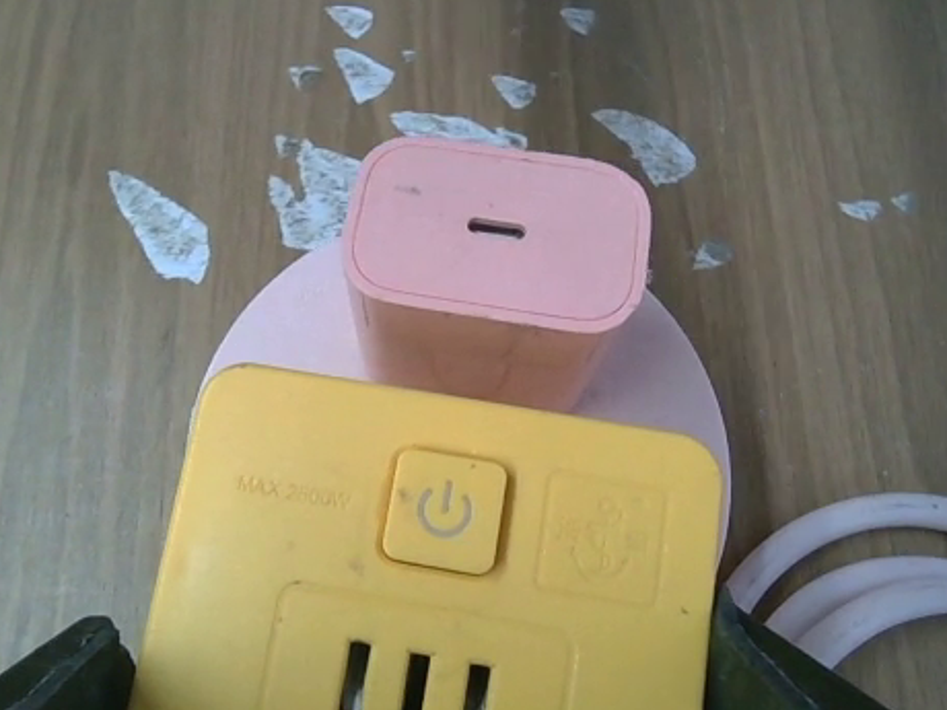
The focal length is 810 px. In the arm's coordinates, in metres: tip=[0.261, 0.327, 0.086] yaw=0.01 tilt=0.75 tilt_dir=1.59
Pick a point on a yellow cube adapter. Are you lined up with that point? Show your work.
Yellow cube adapter: pixel (427, 645)
Spot straight below the gripper: (404, 656)
Error right in the picture ≈ 0.003 m
Error up in the picture ≈ 0.002 m
Picture right, in the arm's axes = (cos(yaw), sin(yaw)) = (cos(0.01), sin(0.01)) = (1.000, 0.010)
Picture up, in the arm's axes = (-sin(yaw), cos(yaw)) = (-0.010, 1.000)
Move = error right · picture right + error up · picture up = 0.003 · (1.000, 0.010) + 0.002 · (-0.010, 1.000) = (0.003, 0.002) m
Goal = tip + move = (0.261, 0.327) + (0.003, 0.002) = (0.264, 0.329) m
Distance to move = √(0.003² + 0.002²) = 0.004 m
Lined up (within 0.02 m)? 0.004 < 0.02, so yes
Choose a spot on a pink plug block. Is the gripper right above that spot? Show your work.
Pink plug block: pixel (495, 262)
Spot straight below the gripper: (404, 656)
Error right in the picture ≈ 0.014 m
Error up in the picture ≈ 0.051 m
Picture right, in the arm's axes = (cos(yaw), sin(yaw)) = (cos(0.01), sin(0.01)) = (1.000, 0.010)
Picture up, in the arm's axes = (-sin(yaw), cos(yaw)) = (-0.010, 1.000)
Move = error right · picture right + error up · picture up = 0.014 · (1.000, 0.010) + 0.051 · (-0.010, 1.000) = (0.013, 0.051) m
Goal = tip + move = (0.261, 0.327) + (0.013, 0.051) = (0.274, 0.378) m
Distance to move = √(0.013² + 0.051²) = 0.053 m
Lined up (within 0.02 m)? 0.053 ≥ 0.02, so no
